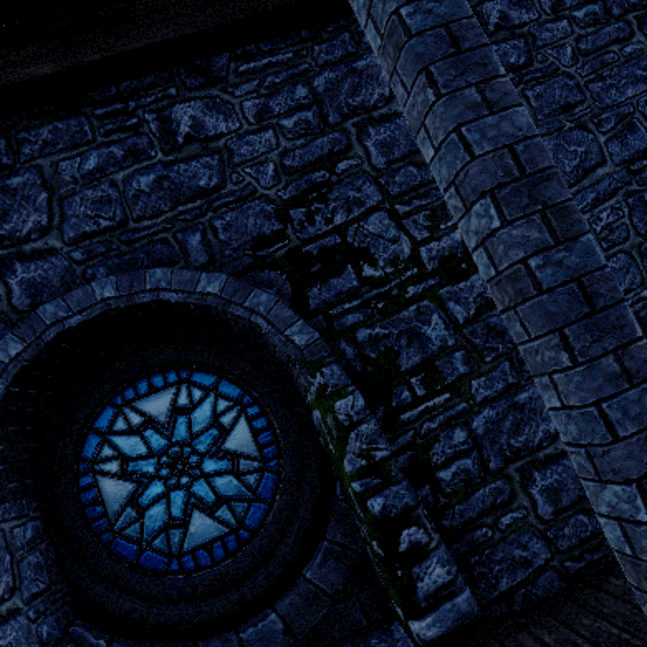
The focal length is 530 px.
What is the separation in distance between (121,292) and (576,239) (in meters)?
3.71

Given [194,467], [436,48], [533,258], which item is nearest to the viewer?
[533,258]

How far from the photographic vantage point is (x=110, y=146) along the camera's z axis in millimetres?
4959

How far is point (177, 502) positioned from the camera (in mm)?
5446

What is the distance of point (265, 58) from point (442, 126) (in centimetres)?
375

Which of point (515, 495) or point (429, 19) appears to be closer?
point (429, 19)

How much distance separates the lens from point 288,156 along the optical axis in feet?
16.8

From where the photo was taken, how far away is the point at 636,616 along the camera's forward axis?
371 centimetres

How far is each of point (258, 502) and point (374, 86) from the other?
4.43m

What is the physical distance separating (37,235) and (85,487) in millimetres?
2540

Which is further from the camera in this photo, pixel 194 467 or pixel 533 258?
pixel 194 467

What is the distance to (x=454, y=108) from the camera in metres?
2.19

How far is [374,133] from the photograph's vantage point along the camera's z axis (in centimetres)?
525

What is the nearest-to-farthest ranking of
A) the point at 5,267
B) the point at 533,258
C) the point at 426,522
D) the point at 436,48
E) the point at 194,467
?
the point at 533,258
the point at 436,48
the point at 426,522
the point at 5,267
the point at 194,467

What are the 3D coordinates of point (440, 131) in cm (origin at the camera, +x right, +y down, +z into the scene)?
(50, -82, 225)

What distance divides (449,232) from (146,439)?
3731 mm

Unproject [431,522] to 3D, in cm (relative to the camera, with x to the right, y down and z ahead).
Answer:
(88, 161, 435)

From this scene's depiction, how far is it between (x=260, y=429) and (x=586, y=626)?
3313 millimetres

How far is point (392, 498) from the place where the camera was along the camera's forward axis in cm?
430

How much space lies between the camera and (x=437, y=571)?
13.8ft

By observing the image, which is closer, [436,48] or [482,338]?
[436,48]

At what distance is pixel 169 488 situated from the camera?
17.9 ft

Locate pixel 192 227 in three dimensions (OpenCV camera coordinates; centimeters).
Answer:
(-121, -89, 487)
